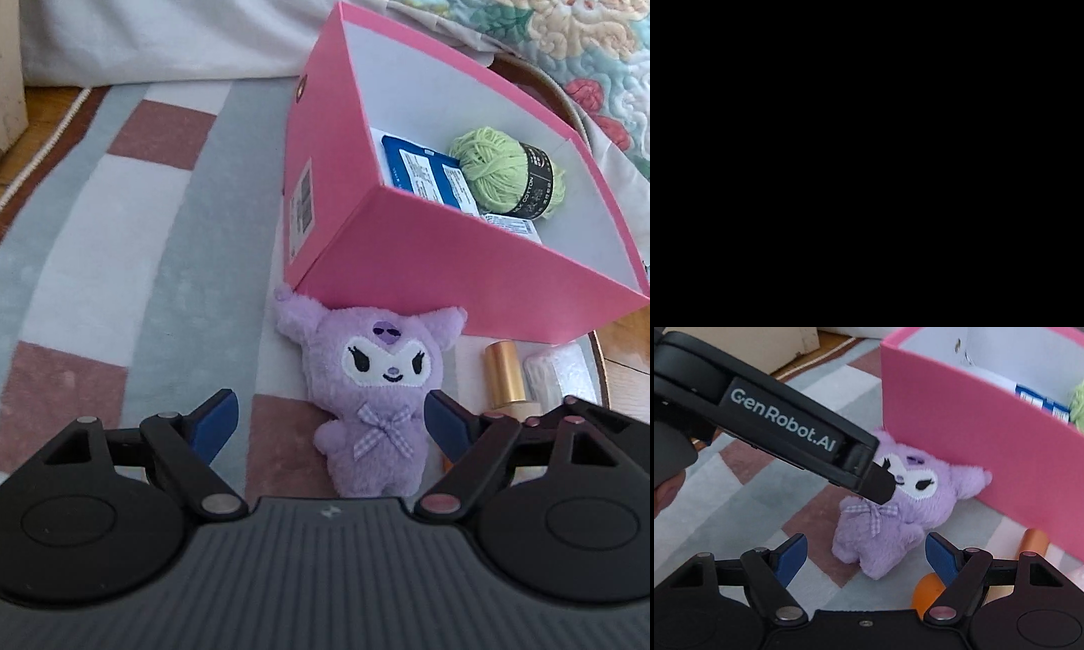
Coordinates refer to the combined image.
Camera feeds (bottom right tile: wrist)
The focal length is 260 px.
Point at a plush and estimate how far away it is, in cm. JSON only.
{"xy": [896, 516], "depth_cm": 17.0}
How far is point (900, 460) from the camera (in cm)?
19.0
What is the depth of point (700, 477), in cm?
24.1
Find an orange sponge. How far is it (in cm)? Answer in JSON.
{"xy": [924, 593], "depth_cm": 14.3}
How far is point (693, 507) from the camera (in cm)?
21.9
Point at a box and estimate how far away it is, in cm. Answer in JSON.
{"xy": [1008, 453], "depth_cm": 15.0}
